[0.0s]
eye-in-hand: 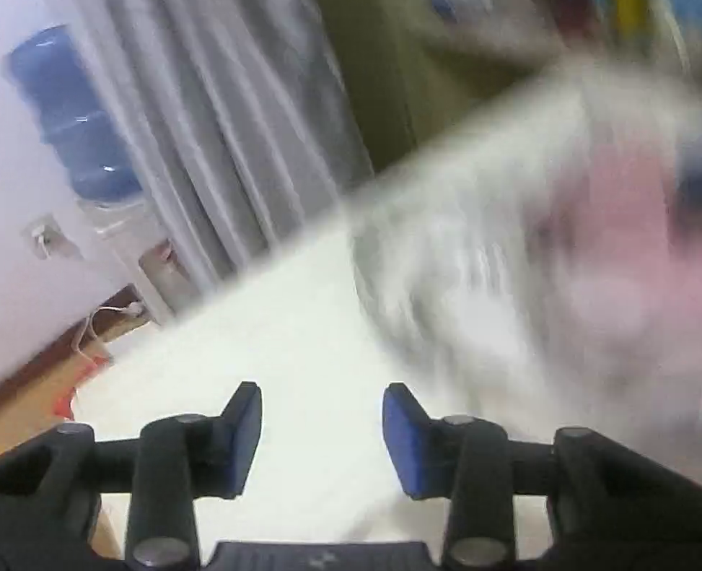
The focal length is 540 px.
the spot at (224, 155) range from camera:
95 cm.
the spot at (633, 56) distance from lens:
72 cm.
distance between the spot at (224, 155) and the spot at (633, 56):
74 cm.
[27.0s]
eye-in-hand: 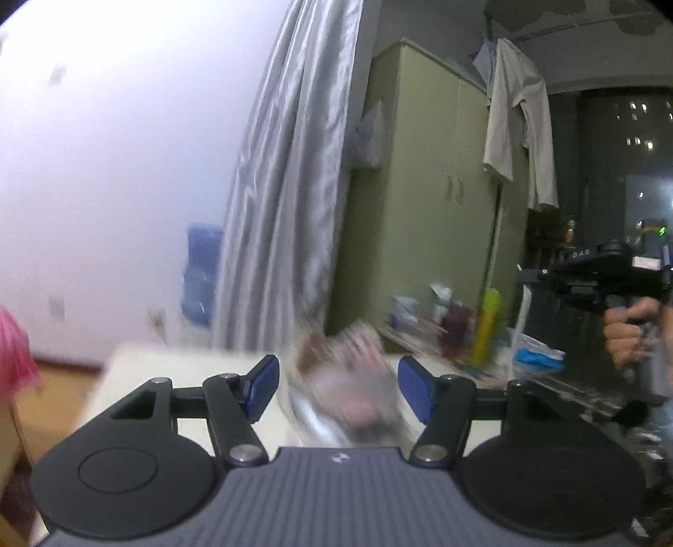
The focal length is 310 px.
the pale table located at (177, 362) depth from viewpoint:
40 cm.
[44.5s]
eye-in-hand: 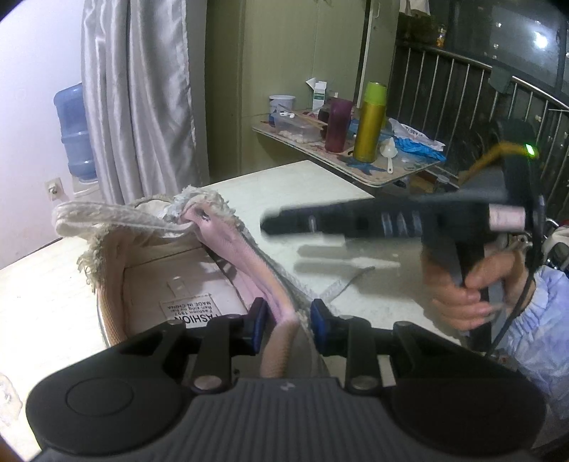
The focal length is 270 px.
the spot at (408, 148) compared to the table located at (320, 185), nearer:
The table located at (320, 185).
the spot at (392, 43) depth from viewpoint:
114 cm.
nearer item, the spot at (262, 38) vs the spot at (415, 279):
The spot at (415, 279).
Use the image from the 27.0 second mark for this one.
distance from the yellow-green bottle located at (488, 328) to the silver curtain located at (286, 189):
72 cm.
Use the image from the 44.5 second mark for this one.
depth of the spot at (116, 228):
11 cm.
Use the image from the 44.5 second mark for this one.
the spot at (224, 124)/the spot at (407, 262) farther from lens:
The spot at (224, 124).
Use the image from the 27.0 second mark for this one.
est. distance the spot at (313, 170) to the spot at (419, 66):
81 cm.
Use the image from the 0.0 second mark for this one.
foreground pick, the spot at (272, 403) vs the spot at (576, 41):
The spot at (272, 403).
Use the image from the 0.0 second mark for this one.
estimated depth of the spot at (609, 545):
6 cm.
